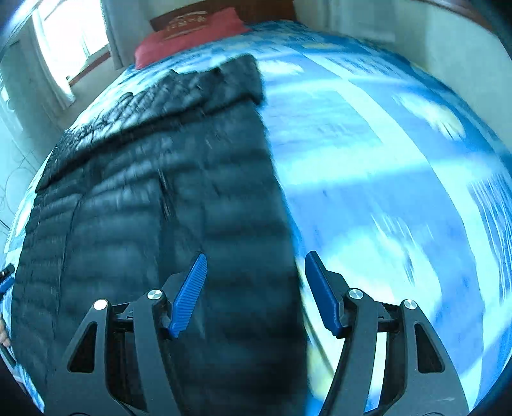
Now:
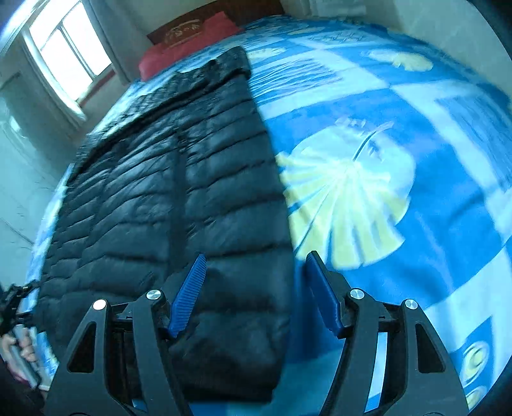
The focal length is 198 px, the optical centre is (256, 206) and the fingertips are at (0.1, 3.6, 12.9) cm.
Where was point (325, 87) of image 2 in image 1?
[358, 150]
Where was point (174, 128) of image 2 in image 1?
[160, 163]
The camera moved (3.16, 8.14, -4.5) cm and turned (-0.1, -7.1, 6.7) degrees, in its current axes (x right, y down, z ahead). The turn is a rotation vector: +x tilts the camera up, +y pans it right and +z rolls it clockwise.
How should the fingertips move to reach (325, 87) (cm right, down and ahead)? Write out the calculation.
Match in image 1: (358, 150)
Lens distortion: significant, but it mostly cancels in the depth
With the camera's turn undone = (358, 150) rotated by (0.1, 7.1, -6.7) degrees = (383, 132)
Parallax in x = 383 - 325 = 58 px
Pixels from centre = 383 - 256 = 127 px
Depth = (focal length · move right - pixels from centre · move ahead) / parallax = (198 · 3.16 - 127 · (-4.5)) / 58 = (625.68 - (-571.5)) / 58 = 1197.18 / 58 = 20.6 cm
Right of the camera ≈ 8.7 cm
Down from the camera ≈ -15.0 cm
From the fingertips = (right, down, depth) - fingertips = (8.7, -15.0, 20.6) - (0.1, 3.6, 12.9) = (8.6, -18.6, 7.7) cm
Would the fingertips close on that exact spot? no
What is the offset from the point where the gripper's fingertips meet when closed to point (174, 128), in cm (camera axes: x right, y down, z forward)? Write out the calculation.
Match in image 1: (160, 163)
Lens distortion: too large to triangulate
Depth by eye ≈ 25.1 cm
Right of the camera ≈ -11.7 cm
Down from the camera ≈ -11.2 cm
From the fingertips = (right, down, depth) - fingertips = (-11.7, -11.2, 25.1) - (0.1, 3.6, 12.9) = (-11.8, -14.8, 12.2) cm
Would the fingertips close on that exact spot? no
